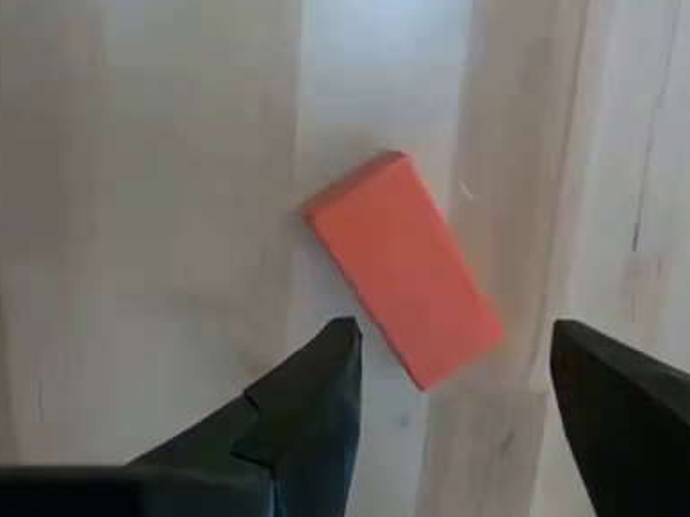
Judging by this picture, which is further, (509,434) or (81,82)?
(509,434)

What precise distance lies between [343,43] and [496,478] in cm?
14.5

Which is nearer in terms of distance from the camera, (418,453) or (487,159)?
(487,159)

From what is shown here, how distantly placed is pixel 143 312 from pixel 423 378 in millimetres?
76

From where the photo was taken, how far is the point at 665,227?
178 millimetres

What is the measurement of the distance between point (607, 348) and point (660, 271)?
112 mm

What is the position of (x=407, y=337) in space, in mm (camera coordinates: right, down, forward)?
(17, 22, 158)

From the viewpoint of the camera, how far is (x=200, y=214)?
147mm

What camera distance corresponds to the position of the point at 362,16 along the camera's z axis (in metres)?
0.14

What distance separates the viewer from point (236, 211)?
0.15 m

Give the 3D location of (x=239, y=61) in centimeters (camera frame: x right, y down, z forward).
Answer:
(-2.4, -4.6, 13.9)

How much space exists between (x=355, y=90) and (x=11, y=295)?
9.5 centimetres

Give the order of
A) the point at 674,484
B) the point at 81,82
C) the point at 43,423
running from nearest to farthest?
the point at 674,484, the point at 81,82, the point at 43,423

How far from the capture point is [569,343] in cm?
9.6

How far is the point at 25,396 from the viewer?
15.1 cm

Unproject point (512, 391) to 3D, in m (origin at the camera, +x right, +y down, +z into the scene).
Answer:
(0.054, 0.043, 0.183)

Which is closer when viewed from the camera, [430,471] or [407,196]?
[407,196]

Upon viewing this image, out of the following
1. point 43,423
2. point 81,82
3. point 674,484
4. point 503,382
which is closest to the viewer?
point 674,484

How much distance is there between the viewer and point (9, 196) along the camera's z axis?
0.14 m

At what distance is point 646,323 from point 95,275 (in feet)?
0.55

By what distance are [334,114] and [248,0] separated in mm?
32

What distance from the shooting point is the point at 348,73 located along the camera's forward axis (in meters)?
0.14

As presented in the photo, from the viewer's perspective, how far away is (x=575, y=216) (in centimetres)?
17.0
